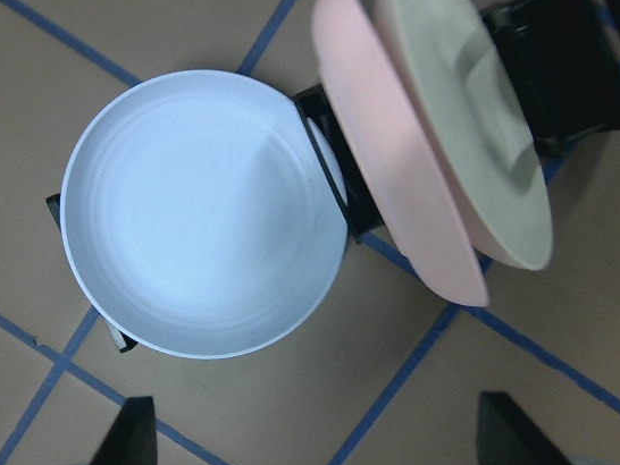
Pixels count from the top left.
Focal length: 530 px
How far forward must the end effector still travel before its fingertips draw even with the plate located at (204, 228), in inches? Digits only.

9.7

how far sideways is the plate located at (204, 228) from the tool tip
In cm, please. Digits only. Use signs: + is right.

-6.6

